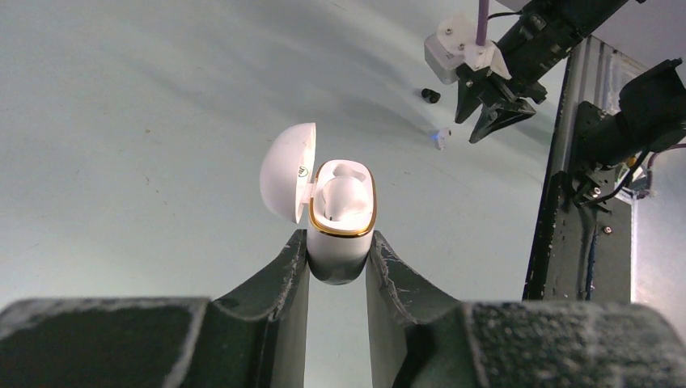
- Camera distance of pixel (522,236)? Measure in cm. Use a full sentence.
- The distance between the lens and pixel (522,236) is 44.0 cm.
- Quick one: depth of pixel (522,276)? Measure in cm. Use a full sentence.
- The camera sees pixel (522,276) at a depth of 41.4 cm.
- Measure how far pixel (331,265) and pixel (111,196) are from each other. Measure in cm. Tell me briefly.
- Straight-line distance, pixel (331,265) to pixel (111,196): 30.7 cm.
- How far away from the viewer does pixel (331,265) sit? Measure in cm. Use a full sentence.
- The range from the camera to pixel (331,265) is 11.7 cm.
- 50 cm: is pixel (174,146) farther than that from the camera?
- no
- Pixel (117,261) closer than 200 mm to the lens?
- no
